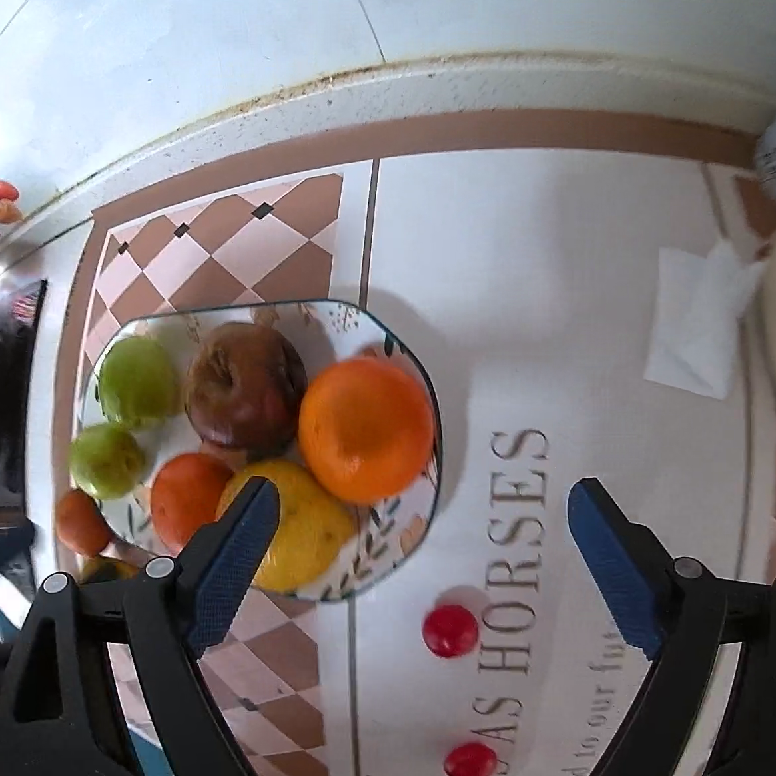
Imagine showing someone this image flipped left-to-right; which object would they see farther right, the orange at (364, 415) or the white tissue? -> The orange
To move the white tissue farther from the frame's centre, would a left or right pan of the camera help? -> Left
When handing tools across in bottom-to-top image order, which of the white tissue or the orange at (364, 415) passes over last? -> The white tissue
